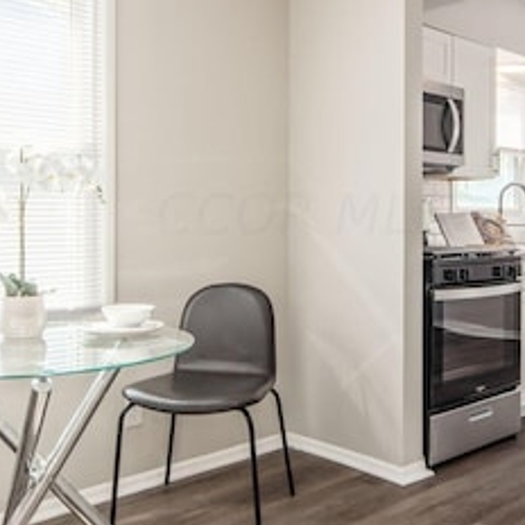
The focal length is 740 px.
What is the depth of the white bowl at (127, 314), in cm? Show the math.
Edges: (100, 311), (154, 311)
Physical span ≈ 17.3 cm
Apparent span = 154 - 100 = 54 px
Depth = focal length * physical span / apparent span = 740 * 17.3 / 54 = 237.1 cm
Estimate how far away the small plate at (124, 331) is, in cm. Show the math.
Edges: (83, 330), (164, 327)
Physical span ≈ 25.8 cm
Apparent span = sqrt((164 - 83)^2 + (330 - 327)^2) = 81 px
Depth = focal length * physical span / apparent span = 740 * 25.8 / 81 = 235.7 cm
